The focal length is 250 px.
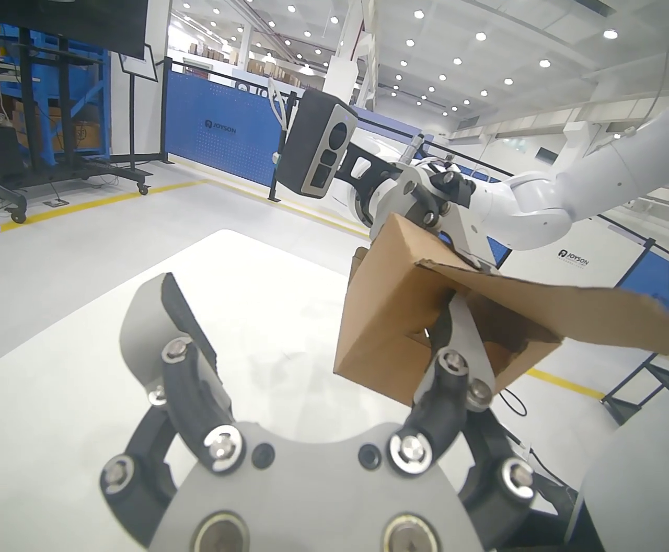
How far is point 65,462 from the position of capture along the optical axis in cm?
19.8

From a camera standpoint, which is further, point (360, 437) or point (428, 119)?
point (428, 119)

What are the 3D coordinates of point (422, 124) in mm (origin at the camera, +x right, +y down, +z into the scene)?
(2411, -3689, 5756)

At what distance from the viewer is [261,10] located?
4082 millimetres

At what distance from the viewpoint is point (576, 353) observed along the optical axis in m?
2.069

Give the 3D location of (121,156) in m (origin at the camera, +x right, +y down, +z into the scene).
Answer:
(-2.152, -1.350, 2.585)

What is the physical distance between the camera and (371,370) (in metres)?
0.134

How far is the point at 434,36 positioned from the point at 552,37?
6.239 feet

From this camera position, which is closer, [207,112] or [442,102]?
[207,112]

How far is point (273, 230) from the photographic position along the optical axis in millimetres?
2373

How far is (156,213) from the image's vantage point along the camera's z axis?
194.6 cm

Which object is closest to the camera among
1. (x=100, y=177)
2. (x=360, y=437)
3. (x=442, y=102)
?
(x=360, y=437)

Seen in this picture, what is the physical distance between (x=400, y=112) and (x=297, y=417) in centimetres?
711.7

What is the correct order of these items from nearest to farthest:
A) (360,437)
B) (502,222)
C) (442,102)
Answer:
(360,437) → (502,222) → (442,102)

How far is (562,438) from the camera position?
1.206 metres

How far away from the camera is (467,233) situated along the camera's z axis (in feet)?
0.473

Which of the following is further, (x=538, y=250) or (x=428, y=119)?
(x=428, y=119)

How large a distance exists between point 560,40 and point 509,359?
20.487ft

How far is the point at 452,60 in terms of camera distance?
182.28 inches

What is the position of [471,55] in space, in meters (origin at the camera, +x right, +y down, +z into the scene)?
(2.842, -4.217, 4.342)

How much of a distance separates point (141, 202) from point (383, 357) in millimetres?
2530

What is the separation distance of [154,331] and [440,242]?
15.3 cm

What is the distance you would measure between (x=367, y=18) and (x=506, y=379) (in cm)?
545.4
